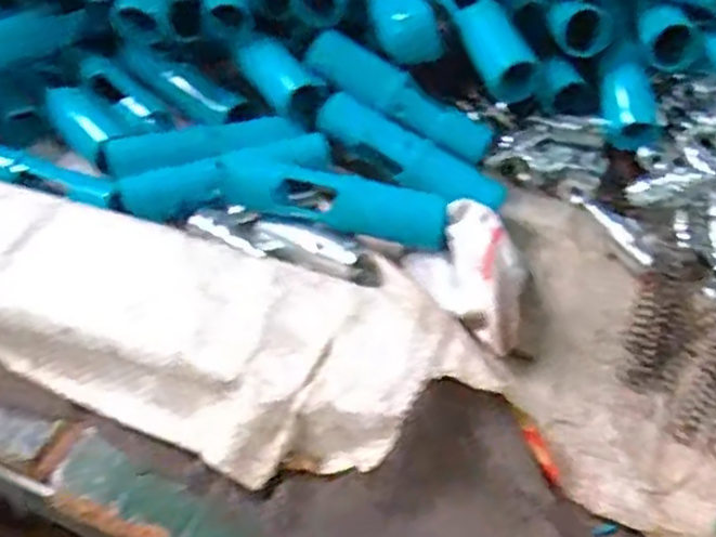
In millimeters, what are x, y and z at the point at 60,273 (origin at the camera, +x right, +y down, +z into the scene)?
(-149, 2, 401)

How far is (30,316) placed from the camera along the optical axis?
1.275ft

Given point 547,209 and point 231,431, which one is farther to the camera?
point 547,209

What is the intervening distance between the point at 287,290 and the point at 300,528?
11.5 centimetres

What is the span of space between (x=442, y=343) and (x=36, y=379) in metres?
0.20

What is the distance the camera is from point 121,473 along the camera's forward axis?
1.231 ft

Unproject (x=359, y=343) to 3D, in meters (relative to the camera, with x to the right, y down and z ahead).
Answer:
(0.001, 0.036, 0.373)

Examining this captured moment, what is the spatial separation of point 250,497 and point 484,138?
0.832ft

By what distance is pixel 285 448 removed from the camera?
0.36 meters

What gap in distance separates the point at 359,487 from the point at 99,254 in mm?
179

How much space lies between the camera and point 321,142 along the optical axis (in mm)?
474

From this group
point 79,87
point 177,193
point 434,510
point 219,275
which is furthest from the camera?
point 79,87

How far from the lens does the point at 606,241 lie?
0.46 meters

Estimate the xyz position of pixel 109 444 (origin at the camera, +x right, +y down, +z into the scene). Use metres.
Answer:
(-0.118, 0.084, 0.383)

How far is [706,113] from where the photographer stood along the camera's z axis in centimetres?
48.6

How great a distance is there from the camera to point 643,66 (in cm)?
47.6

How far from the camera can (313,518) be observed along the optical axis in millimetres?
352

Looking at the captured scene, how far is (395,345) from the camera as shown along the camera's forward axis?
1.221 ft

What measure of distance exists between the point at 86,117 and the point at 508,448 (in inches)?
12.84

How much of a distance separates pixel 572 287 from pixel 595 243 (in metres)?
0.04

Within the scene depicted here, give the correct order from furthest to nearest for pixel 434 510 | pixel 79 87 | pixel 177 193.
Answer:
pixel 79 87 → pixel 177 193 → pixel 434 510

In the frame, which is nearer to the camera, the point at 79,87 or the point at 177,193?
the point at 177,193
